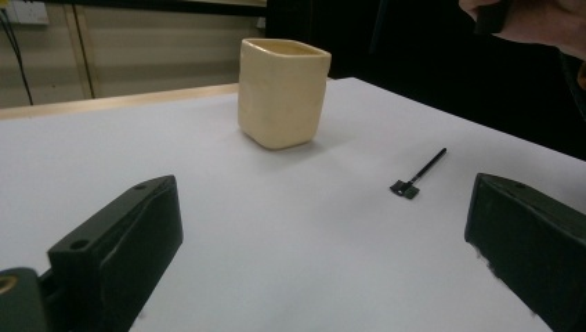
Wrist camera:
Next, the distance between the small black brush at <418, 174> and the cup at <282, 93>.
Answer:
Straight line: 18.1 centimetres.
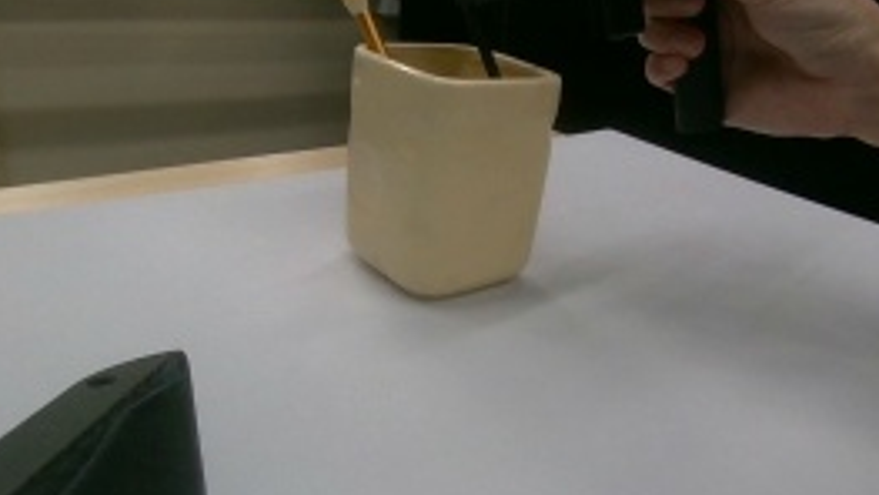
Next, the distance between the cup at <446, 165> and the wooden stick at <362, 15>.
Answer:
Straight line: 9.1 centimetres.
